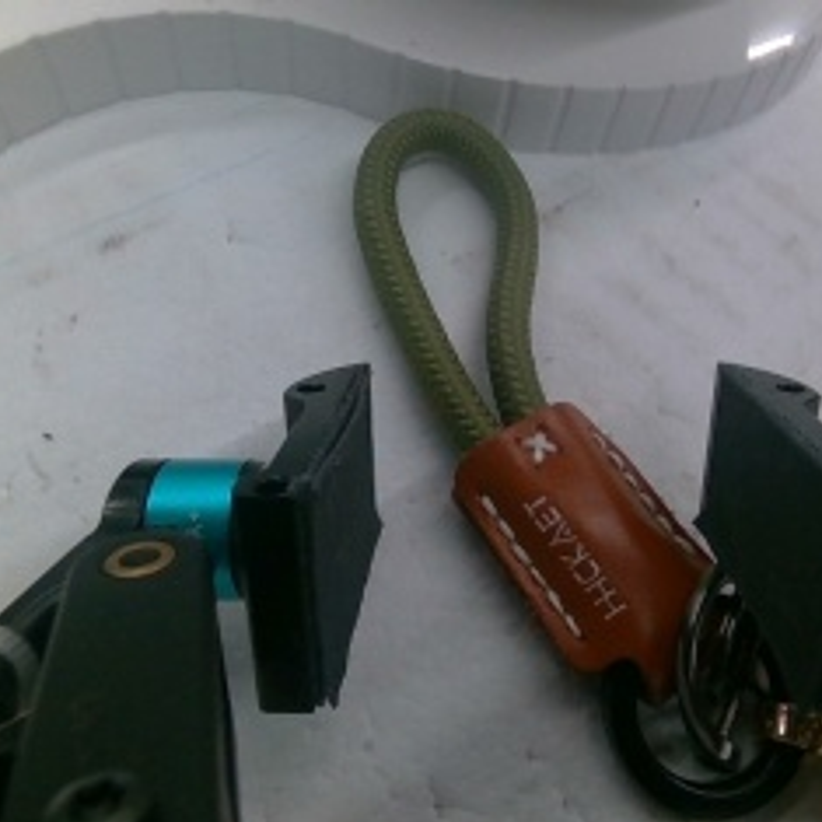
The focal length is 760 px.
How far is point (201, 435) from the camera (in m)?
0.111
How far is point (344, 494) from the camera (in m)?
0.080
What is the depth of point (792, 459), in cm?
7.7
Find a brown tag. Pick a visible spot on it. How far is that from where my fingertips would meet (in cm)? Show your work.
Where the fingertips would meet: at (540, 470), depth ≈ 11.4 cm
Brown tag: at (606, 564), depth ≈ 9.7 cm
Ahead = object depth - fingertip depth = 9.7 - 11.4 = -1.7 cm
Right of the fingertips ≈ 0.7 cm
Down from the fingertips ≈ 1.1 cm
Total distance = sqrt(ahead^2 + right^2 + down^2) = sqrt((-1.7)^2 + 0.7^2 + 1.1^2) = 2.1 cm
